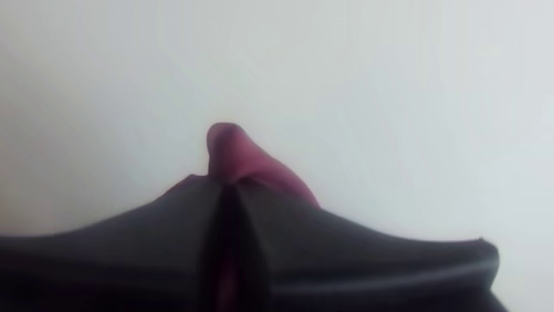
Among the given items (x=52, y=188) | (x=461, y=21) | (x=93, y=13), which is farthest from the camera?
(x=52, y=188)

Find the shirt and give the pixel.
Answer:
(243, 160)

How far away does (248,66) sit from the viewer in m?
0.535

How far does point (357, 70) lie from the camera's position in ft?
1.694

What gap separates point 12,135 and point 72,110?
19.4 centimetres

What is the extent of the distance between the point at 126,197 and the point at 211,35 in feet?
1.091

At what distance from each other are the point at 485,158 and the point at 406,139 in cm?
14.2

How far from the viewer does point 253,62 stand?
20.95 inches

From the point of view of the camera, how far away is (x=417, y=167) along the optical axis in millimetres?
554

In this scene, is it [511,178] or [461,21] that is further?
[511,178]

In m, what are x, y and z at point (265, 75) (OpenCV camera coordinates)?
(-0.015, -0.115, 0.537)

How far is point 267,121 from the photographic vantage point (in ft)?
1.838

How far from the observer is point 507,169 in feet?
1.760

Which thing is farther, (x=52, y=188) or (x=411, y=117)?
(x=52, y=188)

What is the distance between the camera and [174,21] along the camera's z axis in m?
0.526

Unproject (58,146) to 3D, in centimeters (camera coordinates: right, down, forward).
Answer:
(-41.3, -0.4, 63.9)

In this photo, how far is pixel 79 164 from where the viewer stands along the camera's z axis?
643 millimetres

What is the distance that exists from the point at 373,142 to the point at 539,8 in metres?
0.336
